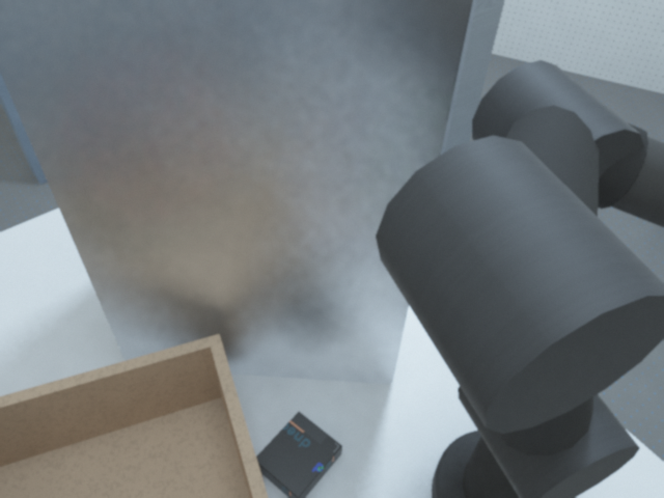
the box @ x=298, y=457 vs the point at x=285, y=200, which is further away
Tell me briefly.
The box @ x=298, y=457, I'd say.
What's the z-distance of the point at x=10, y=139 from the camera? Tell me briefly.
Approximately 83.3 inches.
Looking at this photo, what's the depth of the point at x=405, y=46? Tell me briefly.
16.6 inches, roughly.
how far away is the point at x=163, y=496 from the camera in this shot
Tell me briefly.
It's roughly 26.3 inches from the lens.
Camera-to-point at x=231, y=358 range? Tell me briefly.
Somewhere near 29.4 inches.
